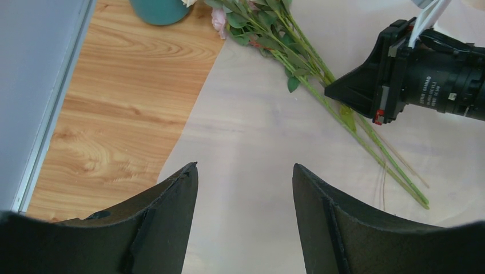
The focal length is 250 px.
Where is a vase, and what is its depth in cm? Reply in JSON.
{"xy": [160, 12], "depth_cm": 37.5}
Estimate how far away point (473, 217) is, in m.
0.352
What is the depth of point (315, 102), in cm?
38.3
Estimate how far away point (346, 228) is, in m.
0.070
